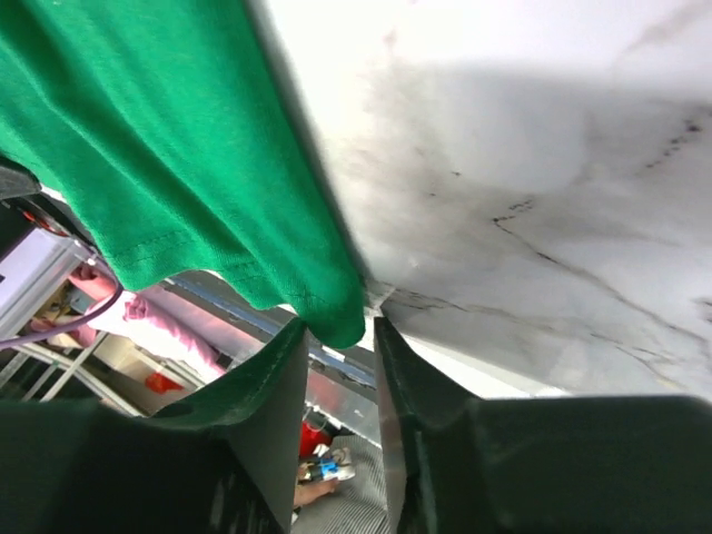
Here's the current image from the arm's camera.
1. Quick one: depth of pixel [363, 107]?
66 millimetres
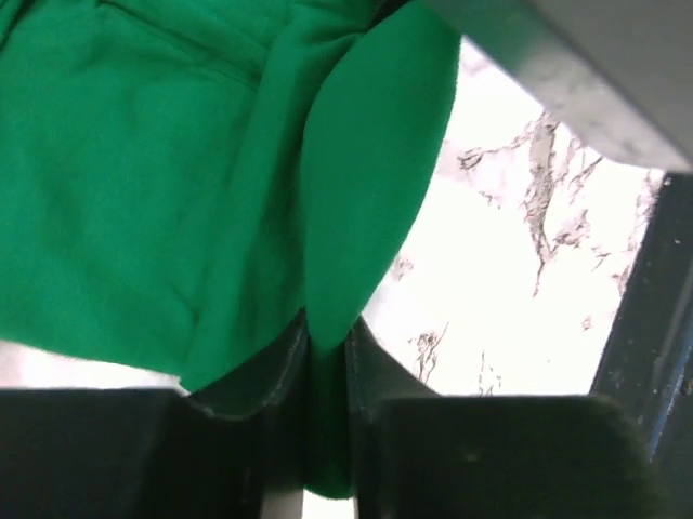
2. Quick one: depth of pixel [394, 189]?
116 millimetres
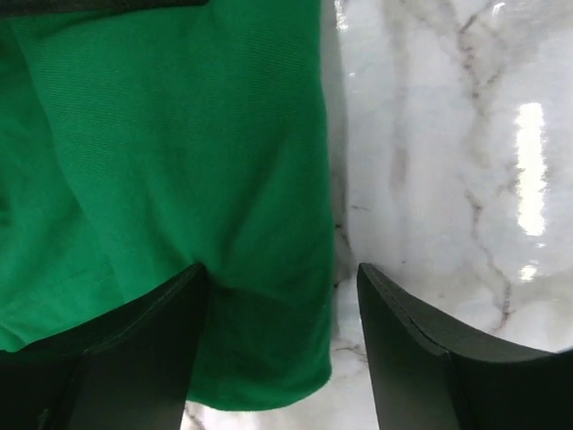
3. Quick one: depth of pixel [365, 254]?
150 millimetres
